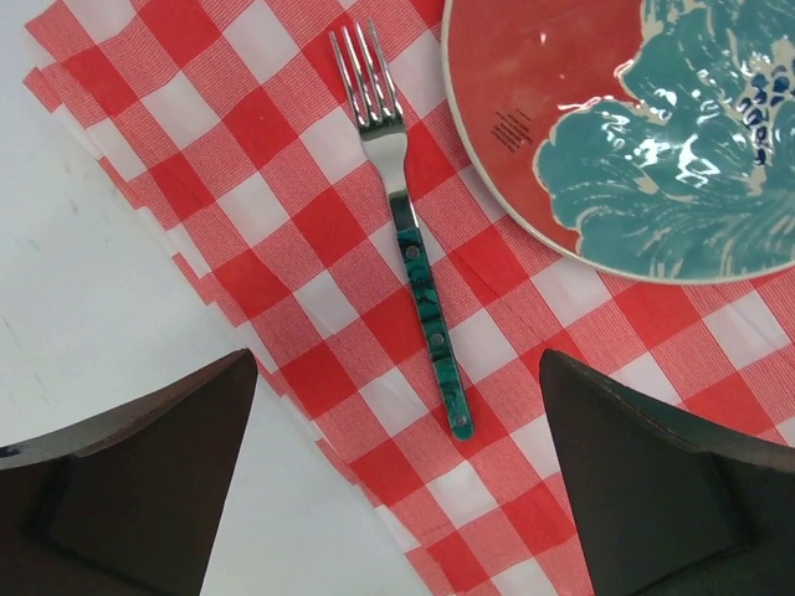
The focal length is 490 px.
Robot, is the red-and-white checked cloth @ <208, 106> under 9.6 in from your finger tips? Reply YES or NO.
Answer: YES
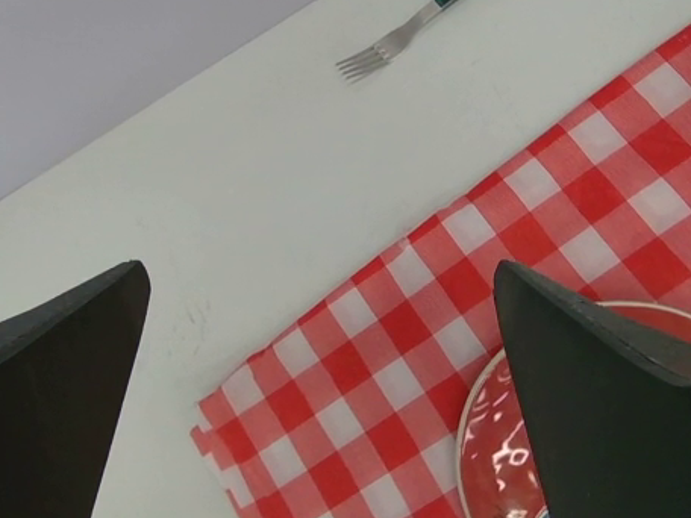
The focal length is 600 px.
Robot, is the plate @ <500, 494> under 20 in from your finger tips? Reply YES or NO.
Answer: YES
